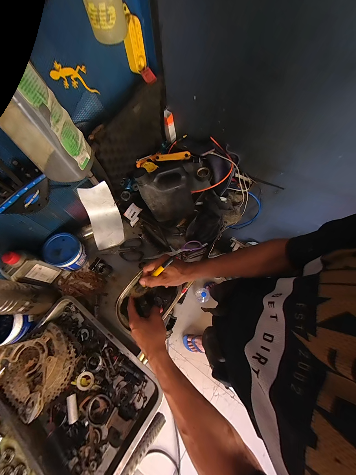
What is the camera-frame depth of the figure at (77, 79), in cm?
40.9
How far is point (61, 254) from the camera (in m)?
0.539
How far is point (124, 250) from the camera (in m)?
0.632
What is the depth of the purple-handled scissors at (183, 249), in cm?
61.7
